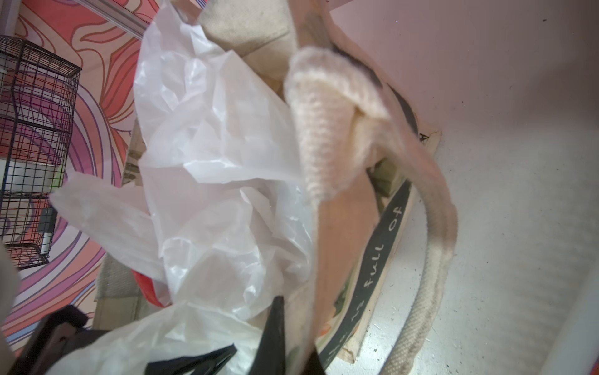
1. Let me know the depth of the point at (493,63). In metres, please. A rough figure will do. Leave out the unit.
0.23
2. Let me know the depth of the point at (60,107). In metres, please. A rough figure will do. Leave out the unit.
0.47
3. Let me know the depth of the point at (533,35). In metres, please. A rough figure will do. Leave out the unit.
0.21
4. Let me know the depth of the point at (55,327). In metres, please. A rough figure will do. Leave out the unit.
0.13
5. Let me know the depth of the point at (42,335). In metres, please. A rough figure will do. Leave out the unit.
0.12
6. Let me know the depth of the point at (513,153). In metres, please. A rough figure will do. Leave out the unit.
0.21
